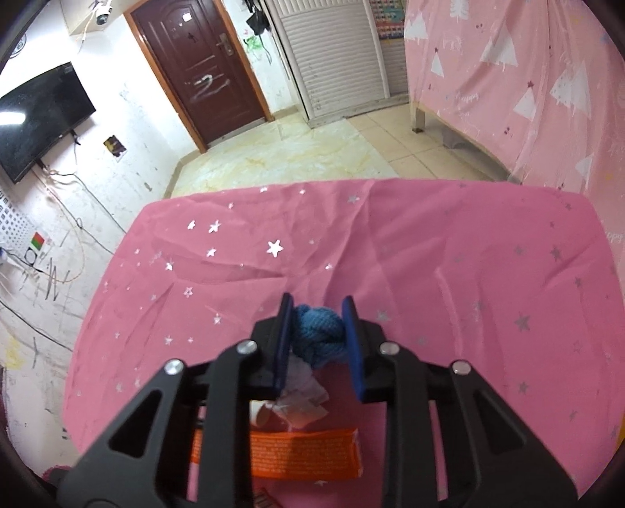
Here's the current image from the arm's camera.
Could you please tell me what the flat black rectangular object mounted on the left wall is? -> It is a flat-screen television.
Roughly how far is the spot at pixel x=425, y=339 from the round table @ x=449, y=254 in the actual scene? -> 0.058 m
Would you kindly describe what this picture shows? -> A two-fingered gripper holds something blue and yarn-like above a pink, star-patterned table covering, with an orange packet below it and a room with a door and a wall-mounted screen behind.
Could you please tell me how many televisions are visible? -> One television
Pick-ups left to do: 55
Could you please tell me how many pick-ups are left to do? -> There are 55 pick-ups left to do.
